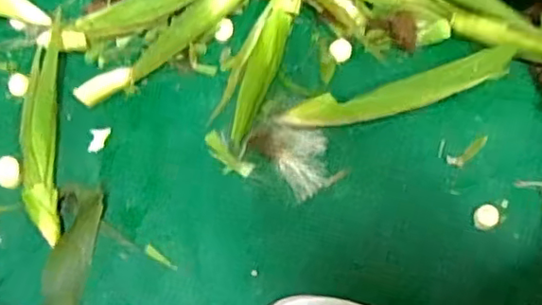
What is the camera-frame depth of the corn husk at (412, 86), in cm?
61.3
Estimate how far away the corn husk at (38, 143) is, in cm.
60.1
